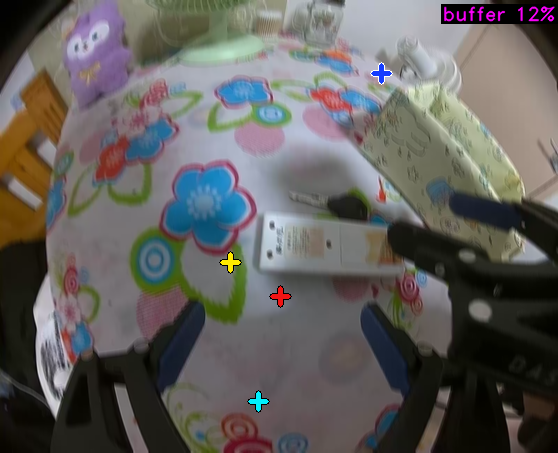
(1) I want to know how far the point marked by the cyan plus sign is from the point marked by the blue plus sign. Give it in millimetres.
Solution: 584
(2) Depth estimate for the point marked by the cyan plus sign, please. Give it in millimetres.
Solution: 136
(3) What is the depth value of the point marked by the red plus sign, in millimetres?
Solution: 165
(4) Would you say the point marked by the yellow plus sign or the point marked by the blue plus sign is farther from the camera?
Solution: point marked by the blue plus sign
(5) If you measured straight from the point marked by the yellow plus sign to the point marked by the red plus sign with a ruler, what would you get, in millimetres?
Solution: 47
